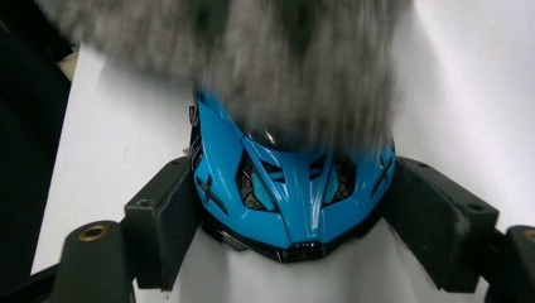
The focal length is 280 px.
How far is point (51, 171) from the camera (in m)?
0.190
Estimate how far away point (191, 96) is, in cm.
12.7
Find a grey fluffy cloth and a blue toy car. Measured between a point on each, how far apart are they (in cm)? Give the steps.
Grey fluffy cloth: at (288, 56), depth: about 6.7 cm
Blue toy car: at (290, 193), depth: about 6.9 cm
Difference in the image plane: about 3.4 cm
Depth difference = 6.9 - 6.7 = 0.2 cm
Straight-line distance = sqrt(difference in the image plane^2 + depth difference^2) = sqrt(3.4^2 + 0.2^2) = 3.4 cm
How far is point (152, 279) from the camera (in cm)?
6.3
